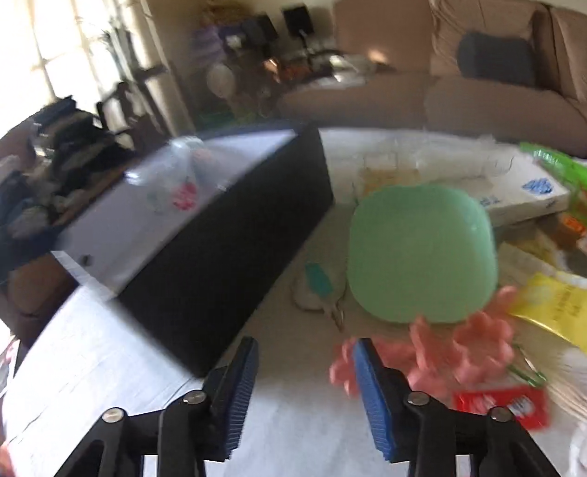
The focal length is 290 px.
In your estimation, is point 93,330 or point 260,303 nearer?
point 260,303

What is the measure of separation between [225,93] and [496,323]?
191.6 centimetres

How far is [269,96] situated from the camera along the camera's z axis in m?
1.252

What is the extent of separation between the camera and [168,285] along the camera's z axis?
0.184 metres

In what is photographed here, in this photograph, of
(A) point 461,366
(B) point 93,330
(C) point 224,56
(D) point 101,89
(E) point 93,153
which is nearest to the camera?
(A) point 461,366

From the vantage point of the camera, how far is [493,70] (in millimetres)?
812

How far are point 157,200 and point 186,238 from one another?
277 millimetres

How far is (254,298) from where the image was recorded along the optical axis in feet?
0.889

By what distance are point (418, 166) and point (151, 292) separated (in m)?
0.328

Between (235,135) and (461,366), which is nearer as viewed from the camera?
(461,366)

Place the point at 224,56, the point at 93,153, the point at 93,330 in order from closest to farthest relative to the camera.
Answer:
1. the point at 93,330
2. the point at 93,153
3. the point at 224,56

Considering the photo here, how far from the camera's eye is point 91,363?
26.8 cm

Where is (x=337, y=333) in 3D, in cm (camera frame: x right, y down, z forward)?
(3.7, 7.9, 23.0)

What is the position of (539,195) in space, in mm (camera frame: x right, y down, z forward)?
(279, -59, 235)

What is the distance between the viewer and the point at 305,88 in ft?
3.723

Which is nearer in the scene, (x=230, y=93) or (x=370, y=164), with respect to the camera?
(x=370, y=164)

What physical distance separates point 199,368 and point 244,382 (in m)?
0.159

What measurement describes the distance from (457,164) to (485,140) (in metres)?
0.105

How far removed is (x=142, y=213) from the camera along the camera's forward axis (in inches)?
18.78

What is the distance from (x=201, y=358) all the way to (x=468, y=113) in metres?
0.983

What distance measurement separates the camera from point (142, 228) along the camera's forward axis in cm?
48.2

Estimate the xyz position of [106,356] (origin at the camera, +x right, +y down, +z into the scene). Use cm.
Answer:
(-22.9, 13.6, 27.1)

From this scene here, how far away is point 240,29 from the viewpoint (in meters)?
1.522
